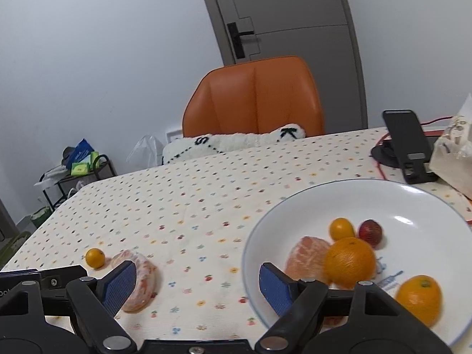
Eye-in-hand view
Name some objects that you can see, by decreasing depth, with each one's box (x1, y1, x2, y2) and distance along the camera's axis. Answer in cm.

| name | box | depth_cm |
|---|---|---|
| clear plastic bag | [126, 135, 163, 172] | 162.8 |
| white fluffy cloth | [163, 124, 305, 164] | 83.1 |
| brown leather chair | [183, 56, 324, 137] | 76.0 |
| peeled citrus fruit | [85, 248, 106, 269] | 30.5 |
| black smartphone | [383, 110, 438, 184] | 27.1 |
| peeled citrus fruit | [329, 218, 355, 241] | 21.4 |
| peeled citrus fruit | [284, 236, 330, 284] | 19.6 |
| peeled citrus fruit | [323, 237, 376, 289] | 16.6 |

